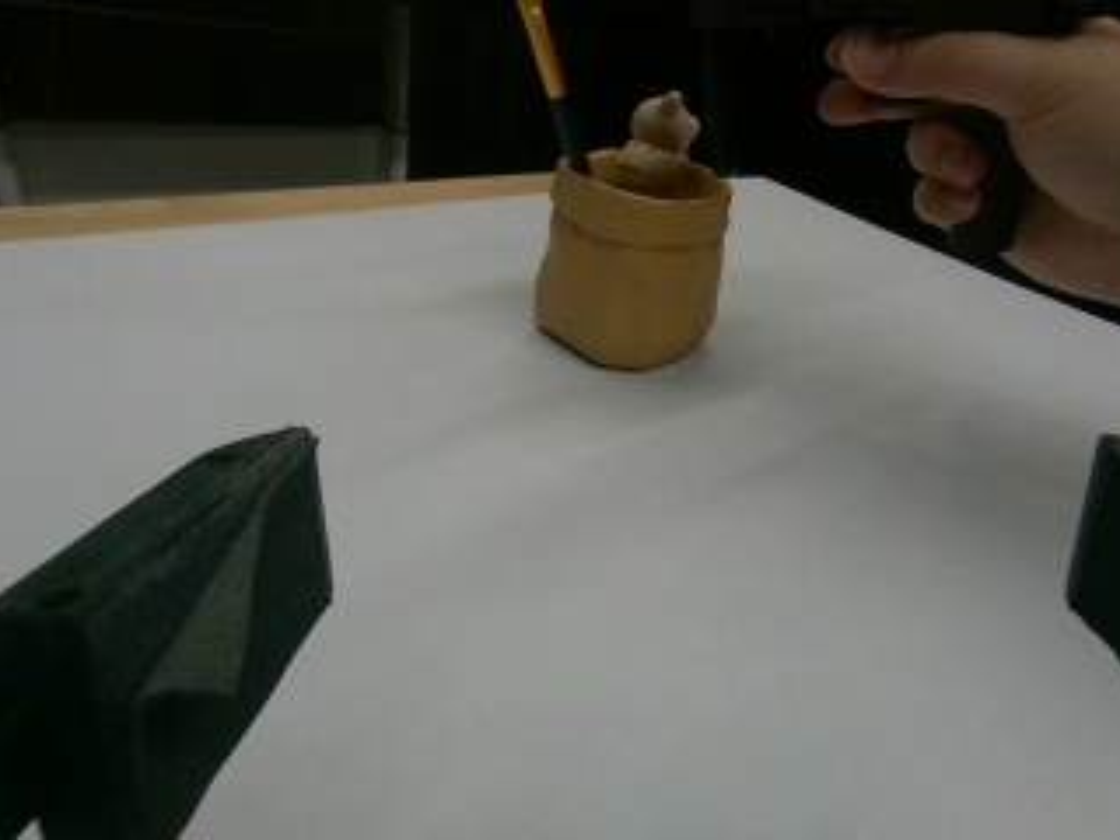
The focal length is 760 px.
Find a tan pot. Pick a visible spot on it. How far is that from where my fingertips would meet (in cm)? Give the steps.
Where the fingertips would meet: pixel (685, 471), depth ≈ 11.4 cm
Tan pot: pixel (631, 260), depth ≈ 30.4 cm
Forward = object depth - fingertip depth = 30.4 - 11.4 = 19.0 cm
Right of the fingertips ≈ -0.5 cm
Down from the fingertips ≈ -7.2 cm
Distance = √(forward² + right² + down²) = √(19.0² + (-0.5)² + (-7.2)²) = 20.3 cm
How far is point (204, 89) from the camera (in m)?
1.500
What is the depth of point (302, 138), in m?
1.648
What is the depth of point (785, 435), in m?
0.315
